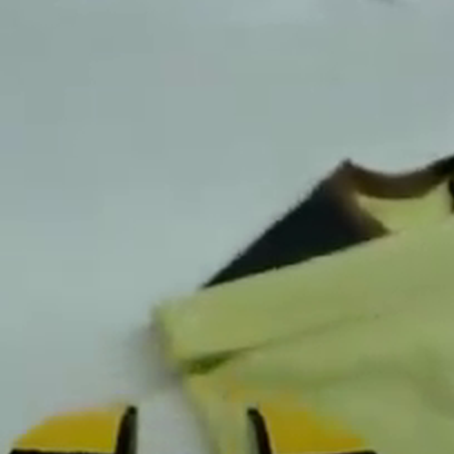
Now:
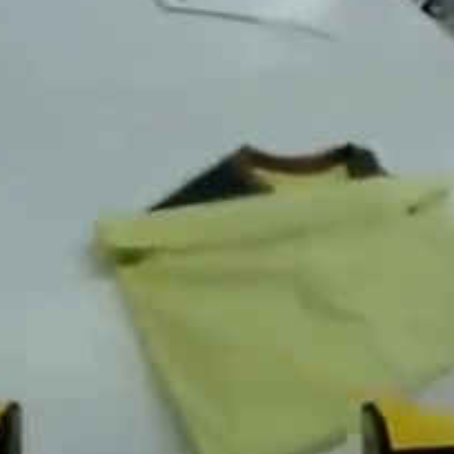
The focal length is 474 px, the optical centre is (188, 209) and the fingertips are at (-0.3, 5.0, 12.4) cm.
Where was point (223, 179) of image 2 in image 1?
[322, 212]
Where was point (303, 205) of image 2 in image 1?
[419, 252]
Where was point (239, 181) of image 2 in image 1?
[341, 215]
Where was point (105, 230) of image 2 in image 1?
[171, 326]
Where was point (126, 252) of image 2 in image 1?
[203, 358]
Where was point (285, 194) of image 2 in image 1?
[400, 237]
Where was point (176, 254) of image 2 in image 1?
[272, 348]
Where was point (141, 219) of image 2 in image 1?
[218, 296]
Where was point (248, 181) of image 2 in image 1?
[351, 214]
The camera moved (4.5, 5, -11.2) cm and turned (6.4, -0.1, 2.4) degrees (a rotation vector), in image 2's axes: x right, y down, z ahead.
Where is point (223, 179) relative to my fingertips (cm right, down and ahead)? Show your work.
In image 1: (322, 212)
Lens distortion: small
With the camera's turn undone = (322, 212) rotated by (-6.4, 0.1, -2.4) degrees = (325, 260)
Parallax in x = 325 - 223 = 102 px
Pixels from centre = 325 - 188 = 137 px
Depth = (focal length * move right - pixels from centre * move ahead) / parallax = (474 * 4.5 - 137 * (-11.2)) / 102 = (2133 - (-1534.4)) / 102 = 3667.4 / 102 = 36.0 cm
Right of the camera = (x - centre x) * depth / focal length = (223 - 188) * 36.0 / 474 = 2.7 cm
Down from the camera = (y - centre y) * depth / focal length = (179 - 209) * 36.0 / 474 = -2.3 cm
From the fingertips = (right, down, depth) - fingertips = (2.7, -2.3, 36.0) - (-0.3, 5.0, 12.4) = (3.0, -7.3, 23.6) cm
Between the fingers? no
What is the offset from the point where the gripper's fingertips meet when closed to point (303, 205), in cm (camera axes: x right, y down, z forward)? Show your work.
In image 1: (419, 252)
Lens distortion: too large to triangulate
Estimated depth ~ 35.6 cm
Right of the camera ~ 8.8 cm
Down from the camera ~ -0.3 cm
From the fingertips = (right, down, depth) - fingertips = (8.8, -0.3, 35.6) - (-0.3, 5.0, 12.4) = (9.1, -5.3, 23.2) cm
Between the fingers? no
